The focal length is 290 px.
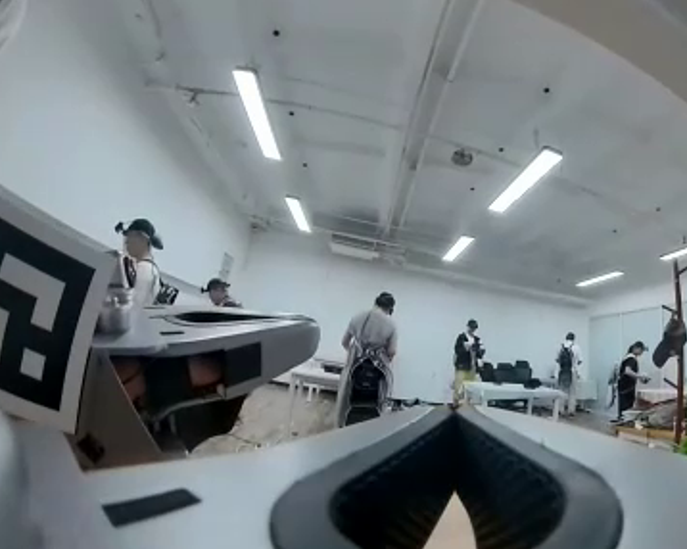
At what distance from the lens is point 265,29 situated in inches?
84.86

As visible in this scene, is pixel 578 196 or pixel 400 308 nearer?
pixel 578 196

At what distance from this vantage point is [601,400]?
3.878m

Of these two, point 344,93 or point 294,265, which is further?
point 294,265

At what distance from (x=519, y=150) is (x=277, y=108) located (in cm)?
280.3

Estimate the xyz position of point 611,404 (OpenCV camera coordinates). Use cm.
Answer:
(474.3, 260.5, 360.8)

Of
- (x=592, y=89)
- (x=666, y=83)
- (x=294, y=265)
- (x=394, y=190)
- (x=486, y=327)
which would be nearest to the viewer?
(x=666, y=83)

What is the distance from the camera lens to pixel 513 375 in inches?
178.48

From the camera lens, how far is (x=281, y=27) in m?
2.105

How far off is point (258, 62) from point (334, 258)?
154.75 inches

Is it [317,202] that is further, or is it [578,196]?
[317,202]

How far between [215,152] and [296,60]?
216.4cm

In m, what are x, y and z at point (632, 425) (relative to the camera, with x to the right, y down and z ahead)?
(1.540, 0.924, 0.993)

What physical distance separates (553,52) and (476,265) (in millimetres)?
4415

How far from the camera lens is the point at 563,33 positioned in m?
1.348

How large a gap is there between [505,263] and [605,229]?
7.204ft

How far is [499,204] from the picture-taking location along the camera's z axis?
2.696m

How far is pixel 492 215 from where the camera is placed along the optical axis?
420.6 centimetres

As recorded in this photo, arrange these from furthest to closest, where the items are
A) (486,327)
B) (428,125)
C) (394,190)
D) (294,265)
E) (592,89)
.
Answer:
(294,265), (486,327), (394,190), (428,125), (592,89)

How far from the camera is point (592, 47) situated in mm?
1310

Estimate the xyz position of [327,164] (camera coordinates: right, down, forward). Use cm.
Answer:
(-27.7, -150.7, 400.5)

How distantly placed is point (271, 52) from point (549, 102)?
2.642m

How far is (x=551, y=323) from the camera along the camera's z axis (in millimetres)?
4928
